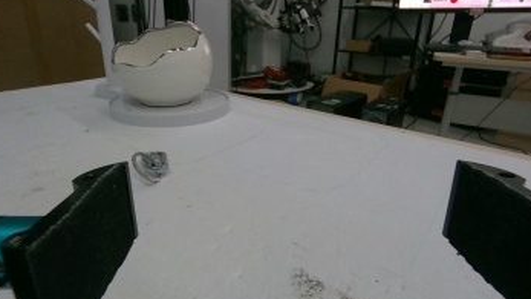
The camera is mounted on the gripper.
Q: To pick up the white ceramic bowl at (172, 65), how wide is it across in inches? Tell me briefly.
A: About 4.9 in, judging by the image.
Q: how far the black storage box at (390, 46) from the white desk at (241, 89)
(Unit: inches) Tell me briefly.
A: About 53.2 in apart.
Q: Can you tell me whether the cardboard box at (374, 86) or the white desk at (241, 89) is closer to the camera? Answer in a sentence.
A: The cardboard box sits closer.
